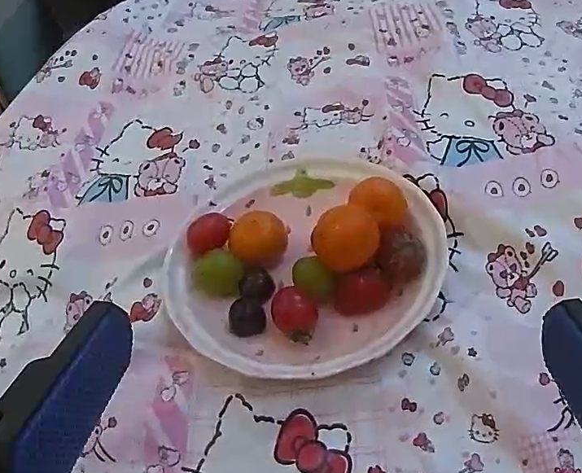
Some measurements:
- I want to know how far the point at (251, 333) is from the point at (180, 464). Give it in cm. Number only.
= 10.1
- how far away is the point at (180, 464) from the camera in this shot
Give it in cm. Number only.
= 27.3
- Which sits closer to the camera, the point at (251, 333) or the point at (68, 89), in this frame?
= point at (251, 333)
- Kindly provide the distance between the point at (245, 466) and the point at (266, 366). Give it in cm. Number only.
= 6.2
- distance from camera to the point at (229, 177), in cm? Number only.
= 43.2
